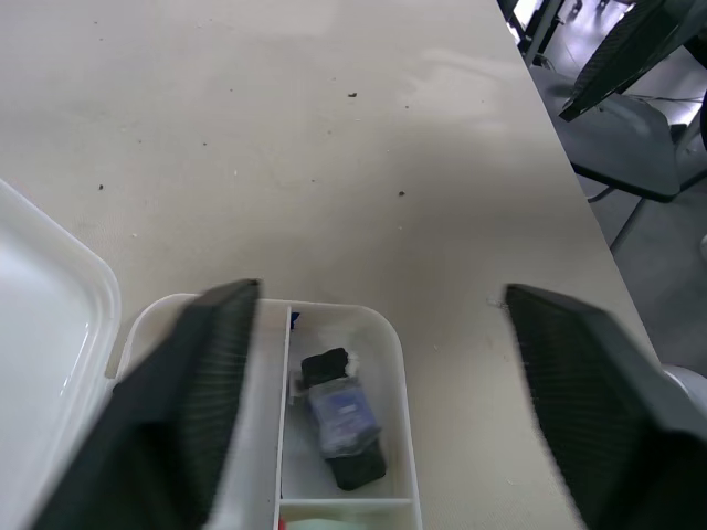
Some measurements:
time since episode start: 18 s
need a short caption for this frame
Gripper over an open compartment box
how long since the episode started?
It's been 18 s since the episode started.
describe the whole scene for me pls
Two dark ribbed gripper fingers reach over a pale tabletop scattered with small dark specks. Below them is an open white plastic box with dividers, holding a black item with a translucent bluish middle. A chair and grey floor show past the table edge at the upper right.
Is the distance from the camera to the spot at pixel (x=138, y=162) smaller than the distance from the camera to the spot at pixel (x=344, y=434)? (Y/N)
N.
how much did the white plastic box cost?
Can't tell from a photo.
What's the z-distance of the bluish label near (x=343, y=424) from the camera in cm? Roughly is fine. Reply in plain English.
The bluish label near (x=343, y=424) is at a depth of 12 centimetres.
